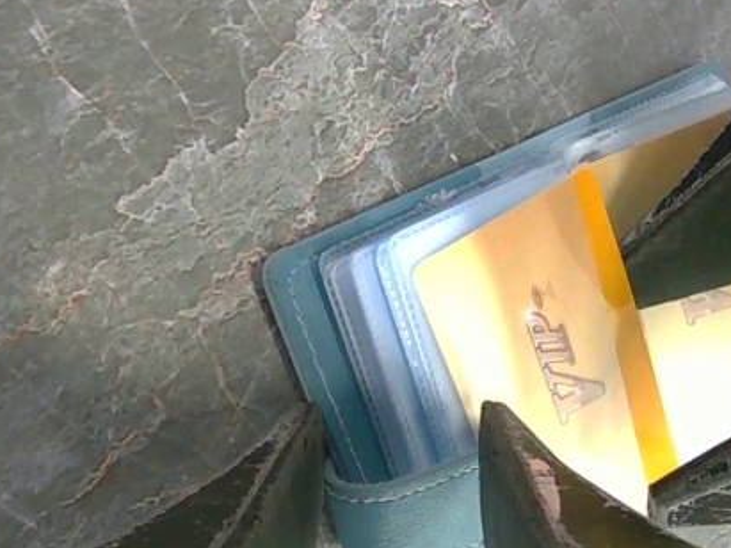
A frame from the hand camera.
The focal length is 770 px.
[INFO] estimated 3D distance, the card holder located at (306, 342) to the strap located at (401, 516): 0.04 metres
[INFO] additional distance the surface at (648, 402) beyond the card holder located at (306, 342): 0.04 metres
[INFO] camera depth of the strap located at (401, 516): 0.14 metres
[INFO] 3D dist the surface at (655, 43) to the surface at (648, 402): 0.10 metres
